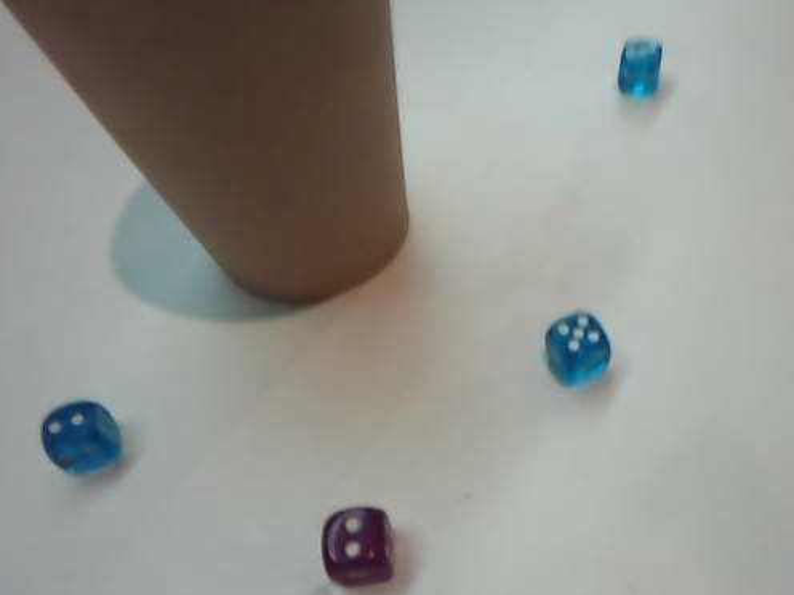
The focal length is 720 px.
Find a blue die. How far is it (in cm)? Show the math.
Location: (80, 434)
Endpoints: (64, 404), (97, 469)
Apparent span = sqrt((97 - 64)^2 + (469 - 404)^2) = 73 px
Actual span ≈ 1.6 cm
Distance = focal length * actual span / apparent span = 720 * 1.6 / 73 = 15.8 cm
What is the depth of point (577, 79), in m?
0.23
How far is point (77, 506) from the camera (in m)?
0.16
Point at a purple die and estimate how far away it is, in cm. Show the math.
Location: (357, 533)
Endpoints: (357, 507), (357, 584)
Apparent span = 584 - 507 = 77 px
Actual span ≈ 1.4 cm
Distance = focal length * actual span / apparent span = 720 * 1.4 / 77 = 13.1 cm
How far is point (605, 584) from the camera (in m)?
0.14
